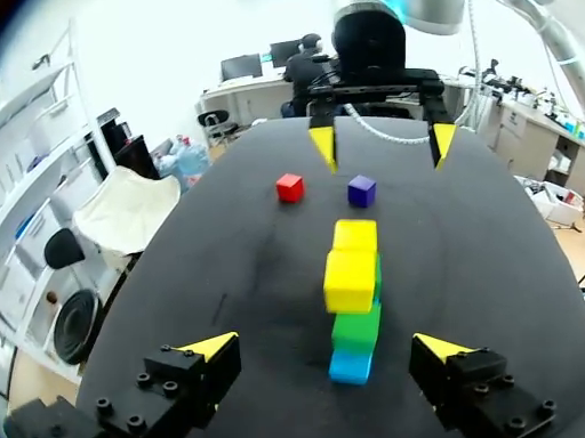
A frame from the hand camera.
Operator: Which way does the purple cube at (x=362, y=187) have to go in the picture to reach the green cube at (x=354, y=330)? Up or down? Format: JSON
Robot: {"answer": "down"}
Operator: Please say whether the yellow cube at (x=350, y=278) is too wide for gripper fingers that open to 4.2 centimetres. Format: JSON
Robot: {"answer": false}
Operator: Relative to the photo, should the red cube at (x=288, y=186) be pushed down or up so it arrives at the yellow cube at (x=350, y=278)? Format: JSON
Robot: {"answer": "down"}
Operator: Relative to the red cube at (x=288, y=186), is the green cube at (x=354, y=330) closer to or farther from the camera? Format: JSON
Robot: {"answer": "closer"}
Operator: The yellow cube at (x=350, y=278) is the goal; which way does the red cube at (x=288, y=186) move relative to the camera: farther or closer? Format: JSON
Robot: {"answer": "closer"}
